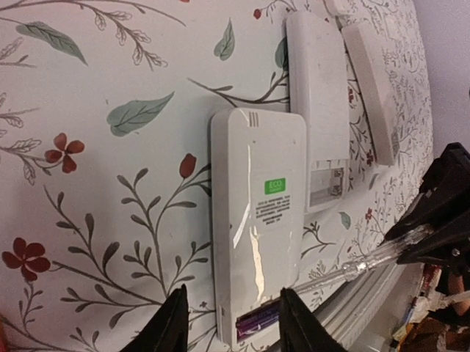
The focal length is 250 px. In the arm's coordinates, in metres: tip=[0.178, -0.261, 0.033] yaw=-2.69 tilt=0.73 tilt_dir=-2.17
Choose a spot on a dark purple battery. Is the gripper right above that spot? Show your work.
Dark purple battery: pixel (258, 320)
Spot straight below the gripper: (195, 270)
Gap right in the image ≈ 0.032 m
Gap up in the image ≈ -0.039 m
Image right, in the arm's axes = (cos(yaw), sin(yaw)) = (cos(-2.69), sin(-2.69)) = (-0.900, -0.436)
Image up, in the arm's axes = (-sin(yaw), cos(yaw)) = (0.436, -0.900)
Move = gap right × image right + gap up × image up = 0.032 × (-0.900, -0.436) + (-0.039) × (0.436, -0.900) = (-0.046, 0.021) m
Target = tip + move = (0.178, -0.261) + (-0.046, 0.021) = (0.132, -0.240) m
Distance to move = √((-0.046)² + 0.021²) = 0.051 m
Lined up (within 0.02 m)? 0.051 ≥ 0.02, so no
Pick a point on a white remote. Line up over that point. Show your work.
White remote: pixel (256, 213)
Spot straight below the gripper: (195, 270)
Gap right in the image ≈ 0.025 m
Gap up in the image ≈ 0.030 m
Image right, in the arm's axes = (cos(yaw), sin(yaw)) = (cos(-2.69), sin(-2.69)) = (-0.900, -0.436)
Image up, in the arm's axes = (-sin(yaw), cos(yaw)) = (0.436, -0.900)
Move = gap right × image right + gap up × image up = 0.025 × (-0.900, -0.436) + 0.030 × (0.436, -0.900) = (-0.009, -0.038) m
Target = tip + move = (0.178, -0.261) + (-0.009, -0.038) = (0.169, -0.299) m
Distance to move = √((-0.009)² + (-0.038)²) = 0.039 m
Lined up already (within 0.02 m)? 0.039 ≥ 0.02, so no
